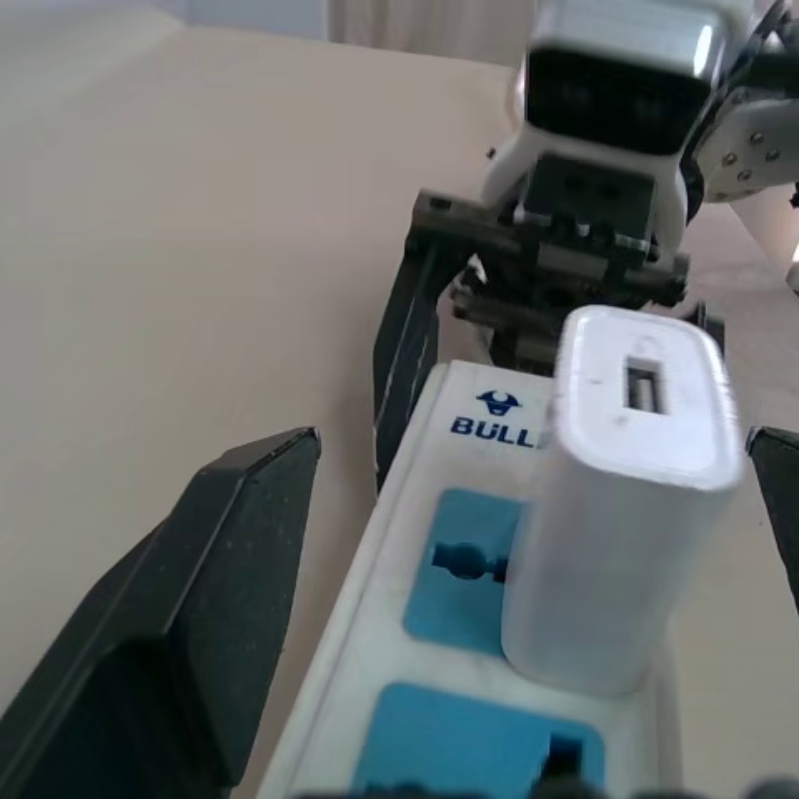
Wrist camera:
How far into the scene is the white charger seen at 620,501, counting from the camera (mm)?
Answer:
88
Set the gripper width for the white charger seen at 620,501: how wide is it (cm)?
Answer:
2.4
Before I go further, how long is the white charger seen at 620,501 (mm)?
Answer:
67
